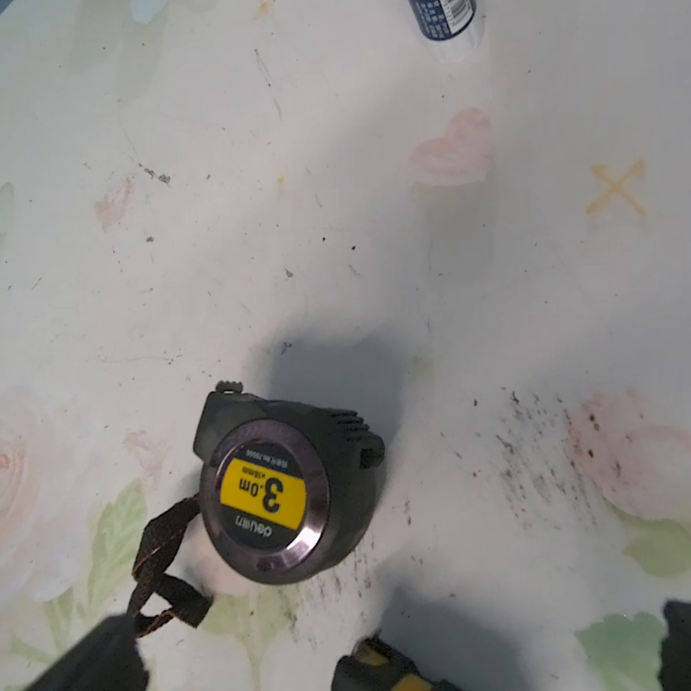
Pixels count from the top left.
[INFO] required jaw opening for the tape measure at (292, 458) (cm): 6.3
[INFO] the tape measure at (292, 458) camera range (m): 0.179
